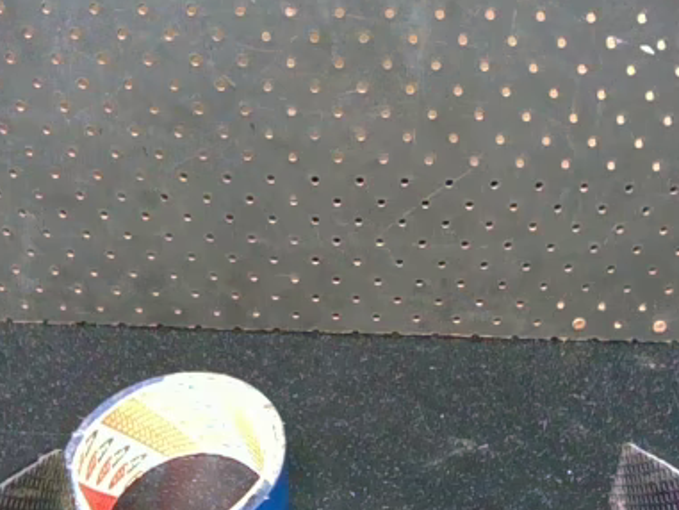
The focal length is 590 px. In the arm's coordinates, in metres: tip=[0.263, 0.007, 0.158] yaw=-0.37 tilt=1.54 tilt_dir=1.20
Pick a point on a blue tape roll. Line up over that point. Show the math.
Blue tape roll: pixel (182, 487)
Where the gripper would land: below the picture
Offset right in the picture: about -0.078 m
Offset up in the picture: about 0.117 m
Picture right, in the arm's axes = (cos(yaw), sin(yaw)) = (cos(-0.37), sin(-0.37)) = (0.932, -0.362)
Picture up, in the arm's axes = (-sin(yaw), cos(yaw)) = (0.362, 0.932)
Move = offset right * picture right + offset up * picture up = -0.078 * (0.932, -0.362) + 0.117 * (0.362, 0.932) = (-0.030, 0.137) m
New position = tip + move = (0.263, 0.007) + (-0.030, 0.137) = (0.233, 0.144) m
Length of the move = sqrt((-0.030)^2 + 0.137^2) = 0.140 m
Lined up to begin with (within 0.02 m)? 0.140 >= 0.02, so no
